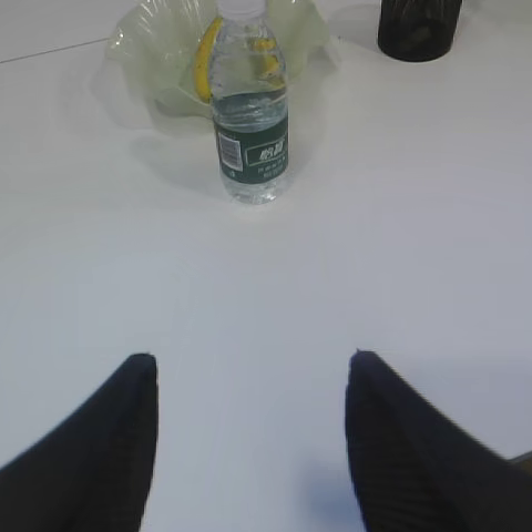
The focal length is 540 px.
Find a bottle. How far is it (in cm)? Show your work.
Location: (246, 69)
Endpoints: (210, 103), (286, 100)
Span in the image = sqrt((286 - 210)^2 + (103 - 100)^2) = 76 px
Actual span: about 5.6 cm
Distance from the camera = focal length * actual span / span in the image = 540 * 5.6 / 76 = 39.8 cm
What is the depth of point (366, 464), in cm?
10.4
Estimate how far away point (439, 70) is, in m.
0.567
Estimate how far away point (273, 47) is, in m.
0.376
